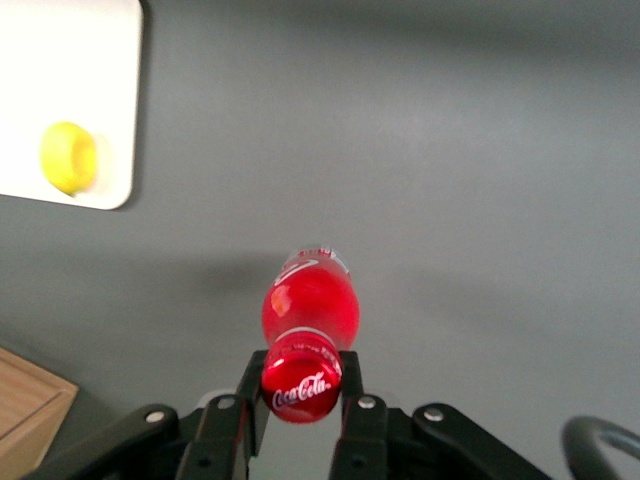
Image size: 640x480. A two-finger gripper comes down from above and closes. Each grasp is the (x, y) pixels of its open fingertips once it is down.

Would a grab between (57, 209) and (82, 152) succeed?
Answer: No

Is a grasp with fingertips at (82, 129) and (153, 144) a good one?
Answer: No

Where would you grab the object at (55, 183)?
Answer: [[34, 144], [110, 160]]

